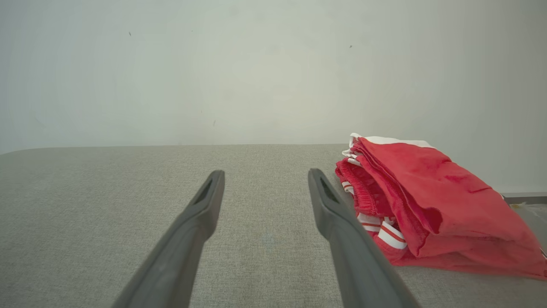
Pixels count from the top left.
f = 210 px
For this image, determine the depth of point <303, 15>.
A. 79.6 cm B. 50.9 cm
B
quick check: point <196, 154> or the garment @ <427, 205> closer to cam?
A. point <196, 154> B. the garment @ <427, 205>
B
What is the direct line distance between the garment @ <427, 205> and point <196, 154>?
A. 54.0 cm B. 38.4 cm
B
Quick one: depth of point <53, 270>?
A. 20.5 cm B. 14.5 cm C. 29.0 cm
A
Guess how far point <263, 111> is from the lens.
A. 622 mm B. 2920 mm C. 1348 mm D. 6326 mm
A
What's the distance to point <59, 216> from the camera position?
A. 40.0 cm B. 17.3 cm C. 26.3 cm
C
